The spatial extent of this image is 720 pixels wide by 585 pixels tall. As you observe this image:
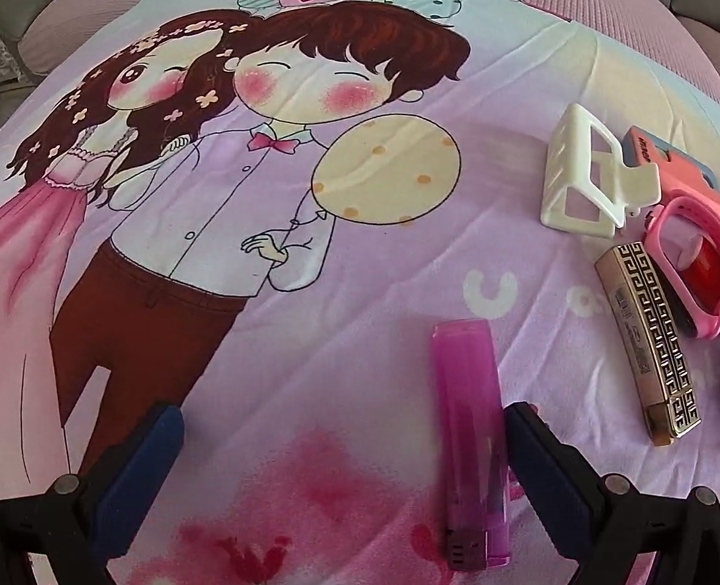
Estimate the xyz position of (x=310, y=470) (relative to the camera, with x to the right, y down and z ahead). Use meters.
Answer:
(-0.015, 0.056, 0.106)

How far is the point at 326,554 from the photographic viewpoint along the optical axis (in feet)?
0.313

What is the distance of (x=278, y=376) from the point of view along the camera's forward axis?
11.9 cm

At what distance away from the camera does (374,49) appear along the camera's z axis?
0.186 m

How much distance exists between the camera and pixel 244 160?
0.161m

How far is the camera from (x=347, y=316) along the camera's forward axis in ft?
0.418

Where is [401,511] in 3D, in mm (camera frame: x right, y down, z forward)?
(14, 67, 100)

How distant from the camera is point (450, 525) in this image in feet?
0.315

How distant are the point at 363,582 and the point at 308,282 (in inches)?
4.14

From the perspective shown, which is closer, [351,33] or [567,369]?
[567,369]

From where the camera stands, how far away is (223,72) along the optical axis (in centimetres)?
18.5

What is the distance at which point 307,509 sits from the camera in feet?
0.333

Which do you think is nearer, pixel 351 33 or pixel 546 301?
pixel 546 301

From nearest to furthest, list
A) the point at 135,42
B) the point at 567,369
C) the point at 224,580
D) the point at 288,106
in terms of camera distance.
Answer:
the point at 224,580 → the point at 567,369 → the point at 288,106 → the point at 135,42

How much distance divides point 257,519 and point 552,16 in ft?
1.268

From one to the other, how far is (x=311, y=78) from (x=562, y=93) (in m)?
0.144

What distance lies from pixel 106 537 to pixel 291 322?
9.0 cm

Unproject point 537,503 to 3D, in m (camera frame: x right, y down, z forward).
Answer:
(0.049, 0.056, 0.081)

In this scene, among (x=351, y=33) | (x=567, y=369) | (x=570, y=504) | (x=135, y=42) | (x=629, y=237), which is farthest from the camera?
(x=135, y=42)

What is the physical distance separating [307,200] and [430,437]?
0.335 feet

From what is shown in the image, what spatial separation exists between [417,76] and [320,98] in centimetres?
5.4

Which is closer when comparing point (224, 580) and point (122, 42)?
point (224, 580)

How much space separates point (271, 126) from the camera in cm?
16.8
